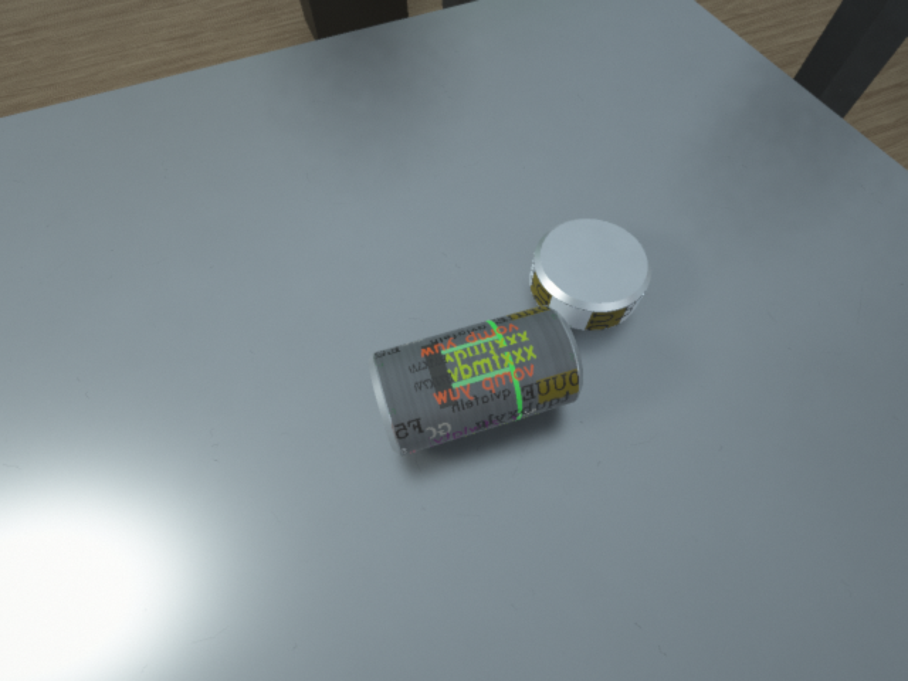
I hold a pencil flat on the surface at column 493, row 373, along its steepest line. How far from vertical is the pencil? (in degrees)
~66 deg

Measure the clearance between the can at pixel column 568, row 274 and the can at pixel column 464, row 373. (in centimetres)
~1.9 cm

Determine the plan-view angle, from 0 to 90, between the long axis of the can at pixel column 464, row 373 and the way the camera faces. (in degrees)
~74 deg

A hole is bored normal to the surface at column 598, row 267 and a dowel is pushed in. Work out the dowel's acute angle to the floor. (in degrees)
~90 deg

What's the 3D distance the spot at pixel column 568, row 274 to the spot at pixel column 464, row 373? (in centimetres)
~12.1 cm

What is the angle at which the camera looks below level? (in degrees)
~61 deg

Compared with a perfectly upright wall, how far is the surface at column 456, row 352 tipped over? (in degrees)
~81 deg

